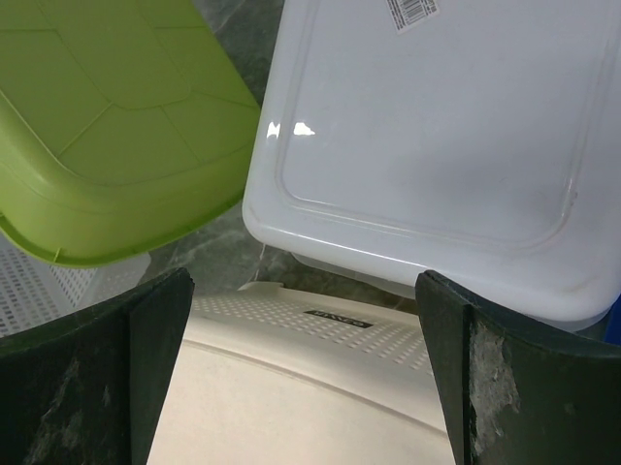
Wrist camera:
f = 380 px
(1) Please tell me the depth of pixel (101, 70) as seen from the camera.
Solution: Around 31.0 centimeters.
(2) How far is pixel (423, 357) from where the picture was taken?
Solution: Around 23.3 centimeters.
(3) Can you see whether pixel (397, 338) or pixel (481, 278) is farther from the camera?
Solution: Pixel (397, 338).
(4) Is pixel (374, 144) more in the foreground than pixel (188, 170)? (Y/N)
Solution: Y.
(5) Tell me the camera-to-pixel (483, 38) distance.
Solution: Around 23.7 centimeters.
